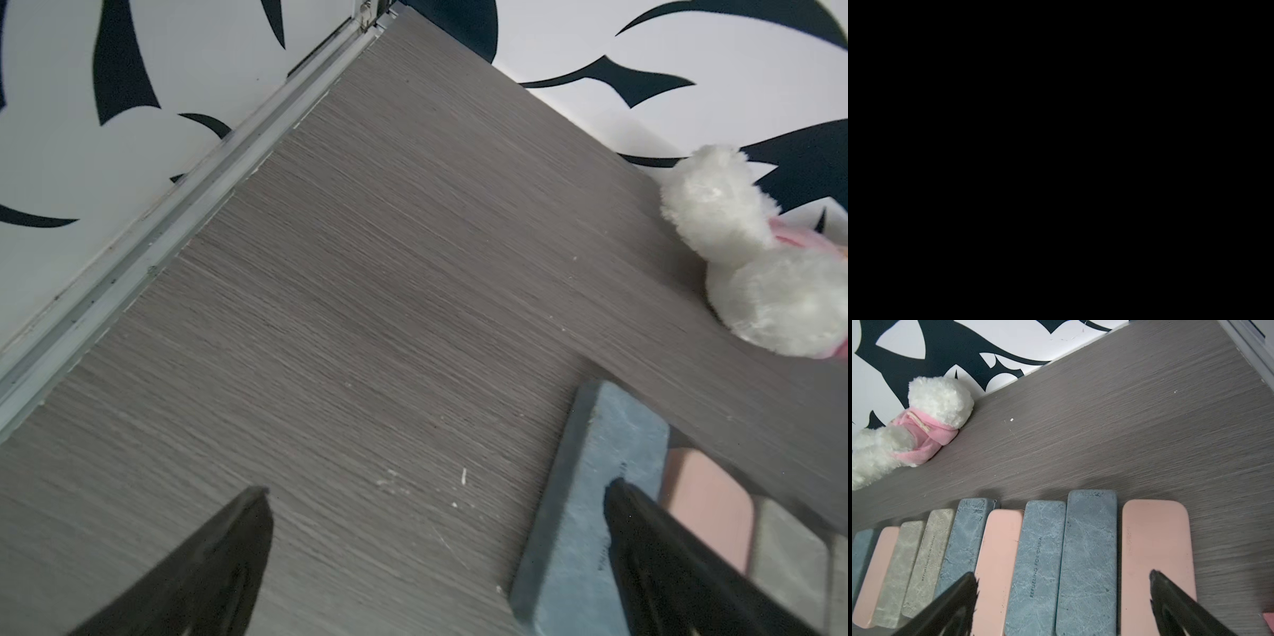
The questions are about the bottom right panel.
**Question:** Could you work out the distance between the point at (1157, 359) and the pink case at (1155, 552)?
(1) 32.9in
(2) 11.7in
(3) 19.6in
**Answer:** (2)

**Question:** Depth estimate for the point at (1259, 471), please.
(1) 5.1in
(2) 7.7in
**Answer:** (2)

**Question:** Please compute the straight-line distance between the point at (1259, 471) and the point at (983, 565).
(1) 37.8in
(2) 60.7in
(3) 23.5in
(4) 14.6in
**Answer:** (4)

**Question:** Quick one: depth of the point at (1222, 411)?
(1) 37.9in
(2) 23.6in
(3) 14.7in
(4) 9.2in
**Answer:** (4)

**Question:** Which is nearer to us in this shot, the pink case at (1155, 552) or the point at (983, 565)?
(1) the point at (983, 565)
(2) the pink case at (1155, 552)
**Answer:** (2)

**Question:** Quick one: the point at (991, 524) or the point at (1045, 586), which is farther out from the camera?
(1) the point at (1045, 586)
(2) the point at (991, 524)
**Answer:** (2)

